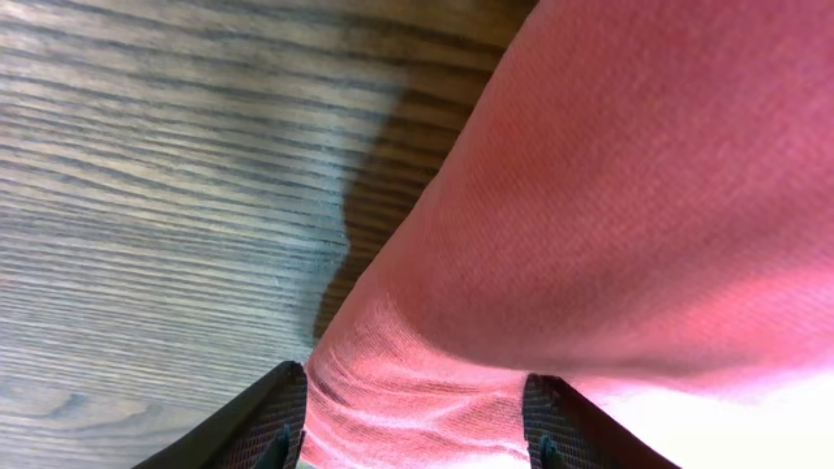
Is the gripper currently to the right of the fabric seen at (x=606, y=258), so that it must move left?
no

Tell me the up/down offset of the fabric relative to the end effector's line of sight in the wrist image. Measure in centimeters.
For the arm to point straight at the fabric, its up/down shift in the gripper's own frame is 3.5 centimeters up.

